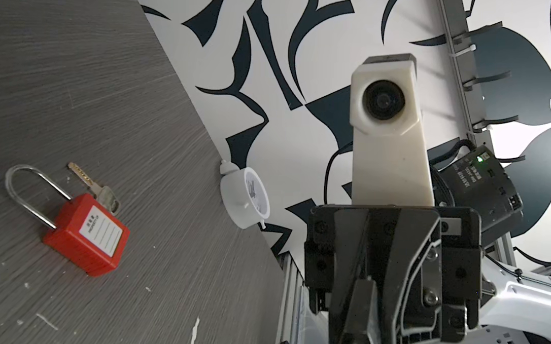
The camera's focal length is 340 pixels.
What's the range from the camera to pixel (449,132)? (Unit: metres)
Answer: 0.604 metres.
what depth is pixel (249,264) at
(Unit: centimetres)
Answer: 54.9 centimetres.
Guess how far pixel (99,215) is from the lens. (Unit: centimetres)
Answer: 29.3 centimetres.
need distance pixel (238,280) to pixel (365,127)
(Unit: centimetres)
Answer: 37.7 centimetres.
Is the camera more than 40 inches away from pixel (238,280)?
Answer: No.
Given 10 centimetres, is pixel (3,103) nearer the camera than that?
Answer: No.
